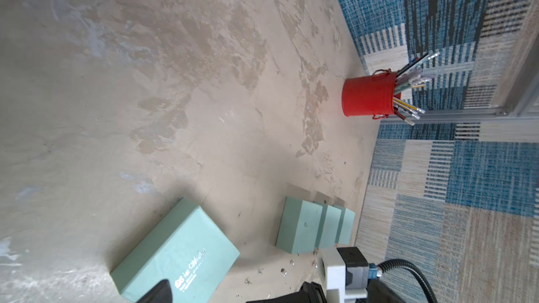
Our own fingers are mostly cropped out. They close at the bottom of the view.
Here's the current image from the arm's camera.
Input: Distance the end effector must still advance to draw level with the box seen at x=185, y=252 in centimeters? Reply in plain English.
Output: In the pointing direction, the distance still to close between the jaws and the box seen at x=185, y=252 is 7.7 cm.
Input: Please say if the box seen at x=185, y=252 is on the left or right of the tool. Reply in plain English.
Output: Relative to the end effector, the box seen at x=185, y=252 falls on the left.
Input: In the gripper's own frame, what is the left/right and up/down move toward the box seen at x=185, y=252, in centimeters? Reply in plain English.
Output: To line the gripper up with the box seen at x=185, y=252 in its own frame, it should move 8.1 cm to the left and 6.2 cm down.
